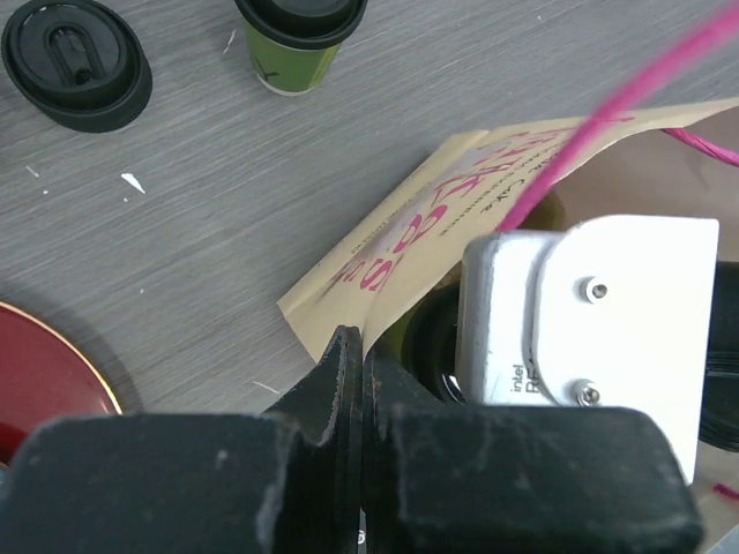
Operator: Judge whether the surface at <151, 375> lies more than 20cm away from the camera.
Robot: Yes
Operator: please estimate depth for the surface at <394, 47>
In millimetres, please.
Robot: It's 419mm away.
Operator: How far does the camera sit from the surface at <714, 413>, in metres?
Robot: About 0.134m from the camera.
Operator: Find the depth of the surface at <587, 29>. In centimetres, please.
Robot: 47.5cm, roughly.
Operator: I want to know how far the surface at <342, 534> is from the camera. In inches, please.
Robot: Around 2.9in.
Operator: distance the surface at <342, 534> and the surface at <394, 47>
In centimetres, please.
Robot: I get 43.2cm.
